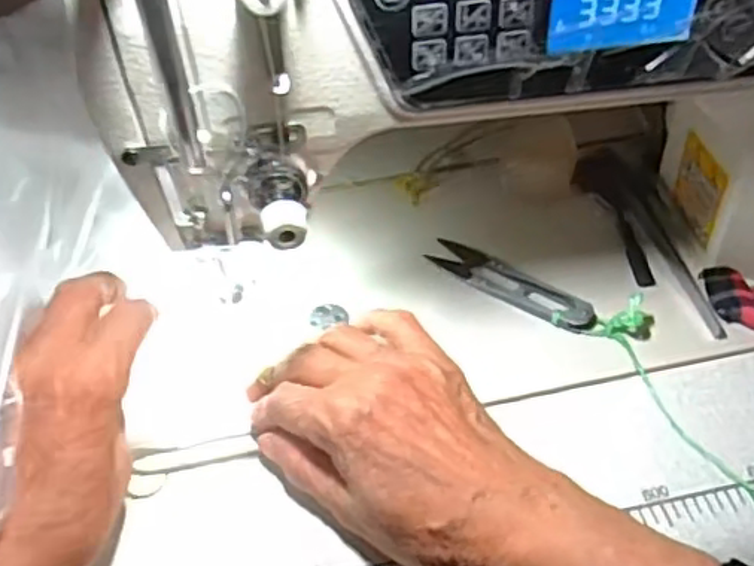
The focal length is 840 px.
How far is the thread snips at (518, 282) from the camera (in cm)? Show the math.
Endpoints: (437, 242), (598, 320)
Real size ≈ 9.7 cm
Apparent size = √((598 - 437)² + (320 - 242)²) = 179 px
Distance from the camera = focal length · real size / apparent size = 840 · 9.7 / 179 = 45.5 cm
